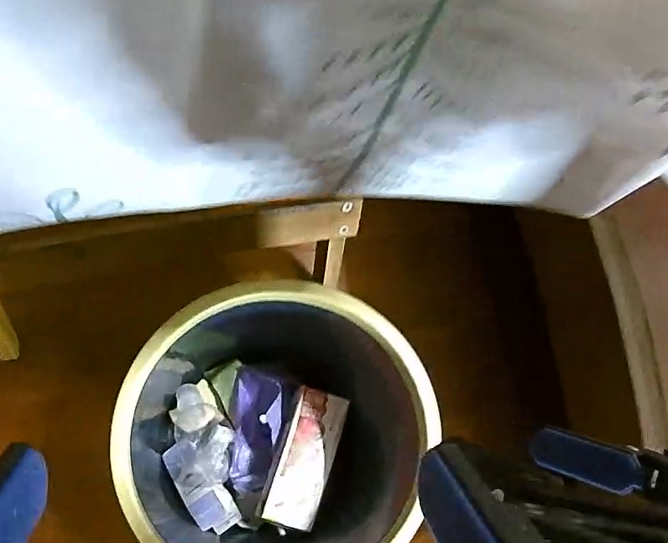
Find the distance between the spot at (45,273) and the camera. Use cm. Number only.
40.2
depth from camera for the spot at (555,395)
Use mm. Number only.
632
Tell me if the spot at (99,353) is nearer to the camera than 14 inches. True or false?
False.
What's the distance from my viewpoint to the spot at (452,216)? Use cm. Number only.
70.1
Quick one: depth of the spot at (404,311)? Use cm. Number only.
64.1
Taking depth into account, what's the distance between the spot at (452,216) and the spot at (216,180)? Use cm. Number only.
60.9
